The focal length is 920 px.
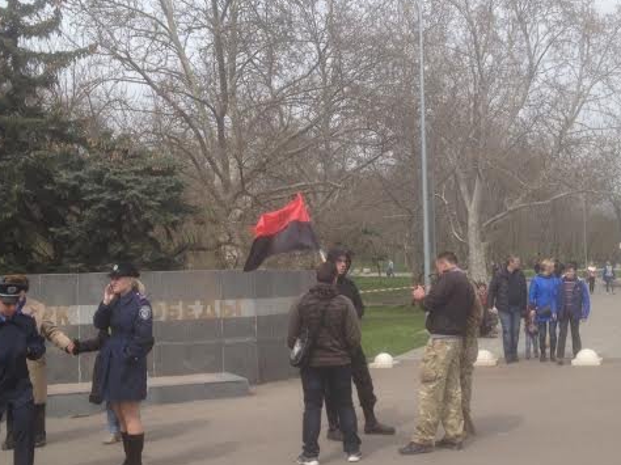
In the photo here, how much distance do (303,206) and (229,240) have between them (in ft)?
25.2

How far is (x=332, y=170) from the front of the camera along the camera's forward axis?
27.3 meters

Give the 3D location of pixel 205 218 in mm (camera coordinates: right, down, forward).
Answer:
(-1946, -265, 16984)

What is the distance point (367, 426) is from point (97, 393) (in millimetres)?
2935

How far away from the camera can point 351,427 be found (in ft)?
25.6

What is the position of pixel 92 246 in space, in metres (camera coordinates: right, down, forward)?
(-3.58, 0.24, 15.09)

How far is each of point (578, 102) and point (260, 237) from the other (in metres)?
28.9

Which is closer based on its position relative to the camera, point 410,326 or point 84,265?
point 84,265

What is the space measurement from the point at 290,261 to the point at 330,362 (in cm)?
2085

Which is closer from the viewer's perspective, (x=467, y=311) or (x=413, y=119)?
(x=467, y=311)

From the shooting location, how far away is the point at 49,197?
1655 centimetres

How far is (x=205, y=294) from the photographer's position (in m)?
13.0

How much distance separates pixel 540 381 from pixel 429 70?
1886 centimetres

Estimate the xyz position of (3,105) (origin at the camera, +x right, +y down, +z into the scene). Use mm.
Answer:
(-5712, -2362, 17154)

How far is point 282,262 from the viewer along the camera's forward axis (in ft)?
93.3

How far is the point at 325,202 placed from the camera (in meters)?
31.6

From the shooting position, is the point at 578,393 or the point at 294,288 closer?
the point at 578,393

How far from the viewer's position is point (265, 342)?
13.5 meters

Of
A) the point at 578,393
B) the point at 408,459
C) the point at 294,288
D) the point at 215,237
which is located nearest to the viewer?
the point at 408,459

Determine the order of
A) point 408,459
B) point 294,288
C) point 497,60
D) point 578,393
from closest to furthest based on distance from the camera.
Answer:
point 408,459
point 578,393
point 294,288
point 497,60

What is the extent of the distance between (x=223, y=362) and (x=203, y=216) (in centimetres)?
437

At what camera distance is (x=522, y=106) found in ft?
128

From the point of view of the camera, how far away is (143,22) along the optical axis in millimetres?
22949
